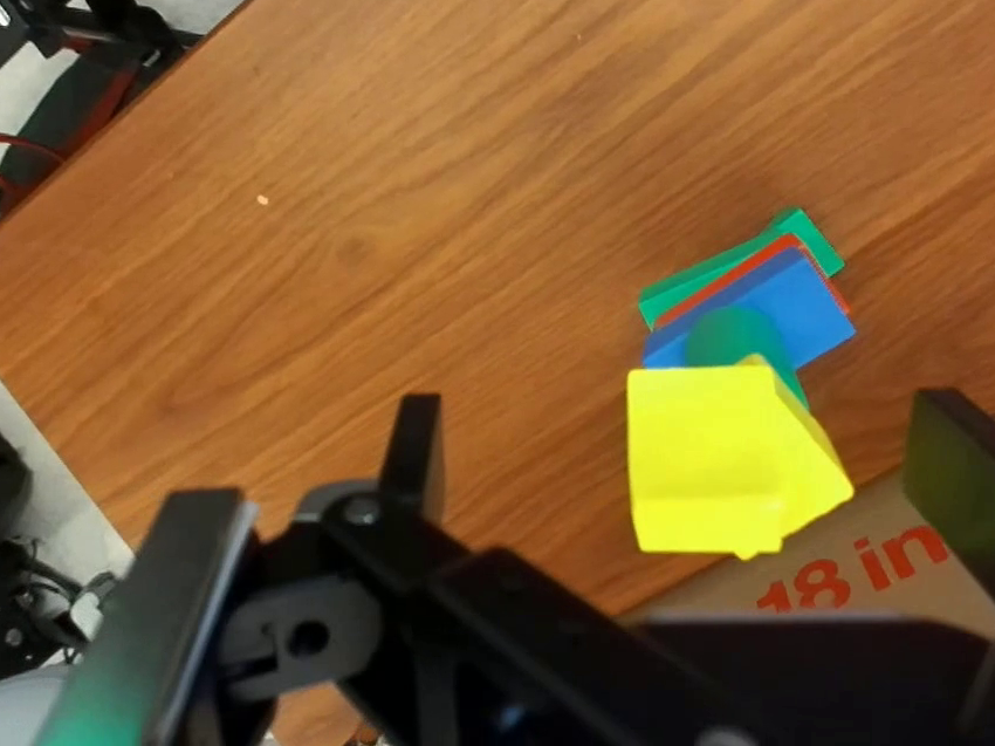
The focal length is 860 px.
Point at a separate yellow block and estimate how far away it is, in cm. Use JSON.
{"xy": [735, 466], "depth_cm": 16.9}
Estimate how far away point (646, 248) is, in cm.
38.6
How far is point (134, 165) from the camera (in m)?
0.419
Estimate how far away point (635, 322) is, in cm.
39.5
